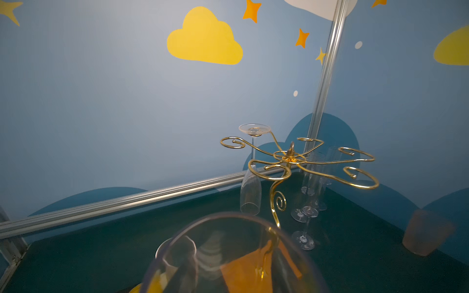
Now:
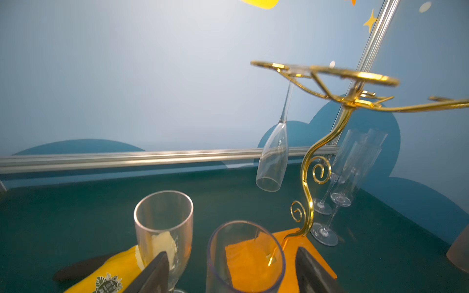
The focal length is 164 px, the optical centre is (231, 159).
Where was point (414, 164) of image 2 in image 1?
[372, 167]
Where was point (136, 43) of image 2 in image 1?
[132, 109]
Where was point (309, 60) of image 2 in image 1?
[276, 93]
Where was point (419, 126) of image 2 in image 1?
[370, 136]
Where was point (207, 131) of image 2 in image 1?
[197, 164]
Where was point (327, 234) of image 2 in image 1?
[305, 240]
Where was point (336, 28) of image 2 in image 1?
[293, 66]
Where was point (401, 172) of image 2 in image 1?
[365, 175]
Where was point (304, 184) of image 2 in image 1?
[272, 210]
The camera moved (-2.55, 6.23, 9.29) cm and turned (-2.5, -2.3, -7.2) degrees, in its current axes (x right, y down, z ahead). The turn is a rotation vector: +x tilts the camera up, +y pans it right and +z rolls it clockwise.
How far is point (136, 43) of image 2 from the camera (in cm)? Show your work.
Match in image 1: (132, 109)
Lens distortion: small, but non-square pixels can throw off triangulation
Depth by eye ≈ 37.9 cm
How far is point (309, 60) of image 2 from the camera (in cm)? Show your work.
Match in image 1: (276, 93)
Lens distortion: small, but non-square pixels can throw off triangulation
Depth by eye ≈ 56.0 cm
